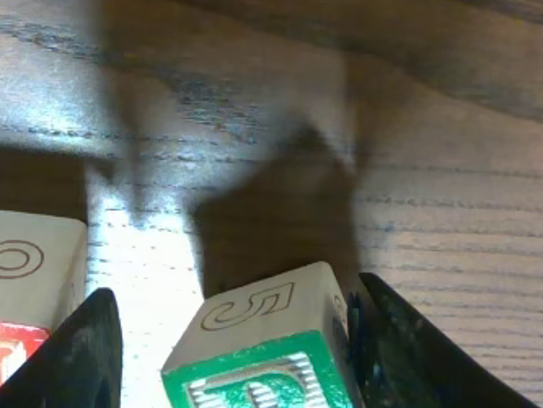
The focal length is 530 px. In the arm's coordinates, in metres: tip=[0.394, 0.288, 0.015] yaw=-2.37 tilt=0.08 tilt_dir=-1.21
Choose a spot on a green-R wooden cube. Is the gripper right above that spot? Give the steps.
Green-R wooden cube: pixel (255, 369)
Where the gripper would land: (222, 330)
Gap right in the picture ≈ 0.006 m
Gap up in the picture ≈ -0.003 m
Picture right, in the arm's axes = (cos(yaw), sin(yaw)) = (cos(-2.37), sin(-2.37)) = (-0.717, -0.697)
Picture up, in the arm's axes = (-sin(yaw), cos(yaw)) = (0.697, -0.717)
Move = gap right × picture right + gap up × picture up = 0.006 × (-0.717, -0.697) + (-0.003) × (0.697, -0.717) = (-0.006, -0.002) m
New position = tip + move = (0.394, 0.288) + (-0.006, -0.002) = (0.388, 0.286) m
Length of the move = √((-0.006)² + (-0.002)²) = 0.006 m
Lined up (within 0.02 m)? 0.006 < 0.02, so yes
